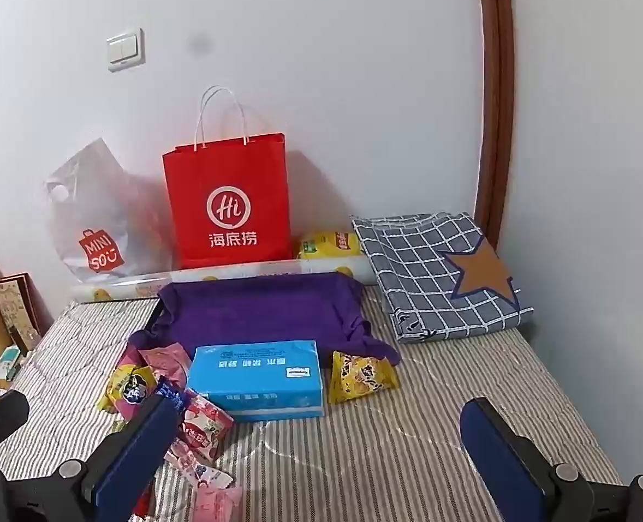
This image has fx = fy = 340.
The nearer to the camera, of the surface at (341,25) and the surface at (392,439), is the surface at (392,439).
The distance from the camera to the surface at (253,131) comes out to 25.9 inches.
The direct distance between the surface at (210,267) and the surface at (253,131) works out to 11.6 inches.
